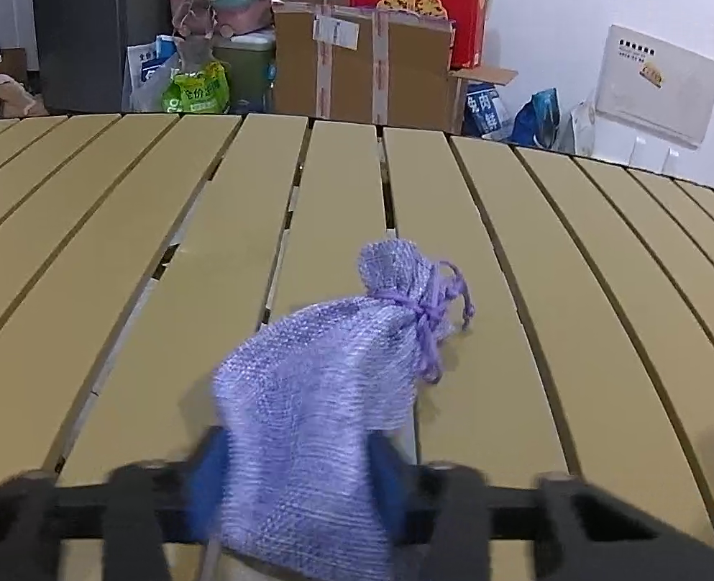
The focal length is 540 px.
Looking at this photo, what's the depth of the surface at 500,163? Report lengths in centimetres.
43.0 cm or so.

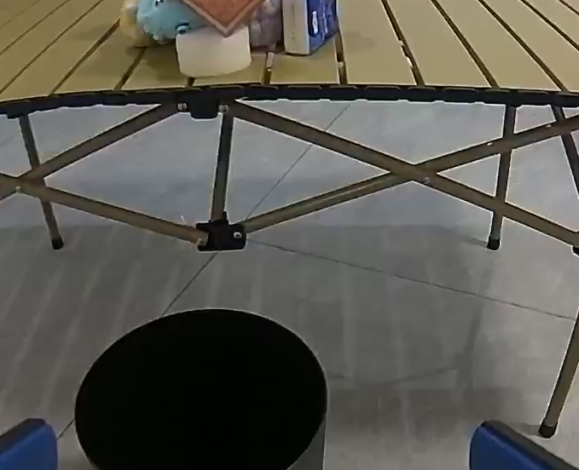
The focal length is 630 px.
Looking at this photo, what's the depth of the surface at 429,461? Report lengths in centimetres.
77.4 cm or so.

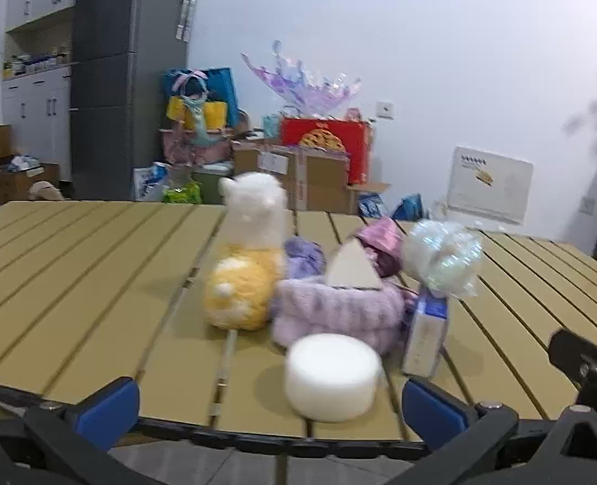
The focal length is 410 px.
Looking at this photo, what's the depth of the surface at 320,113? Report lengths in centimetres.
216.2 cm or so.

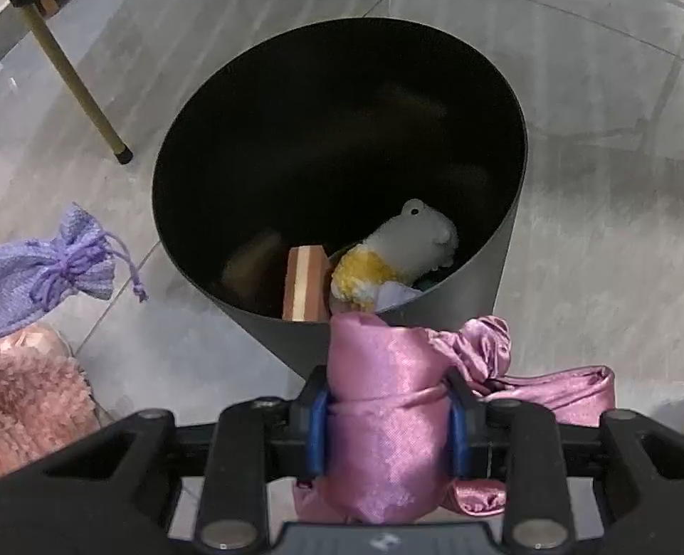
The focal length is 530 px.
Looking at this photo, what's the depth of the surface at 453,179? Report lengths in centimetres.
43.5 cm or so.

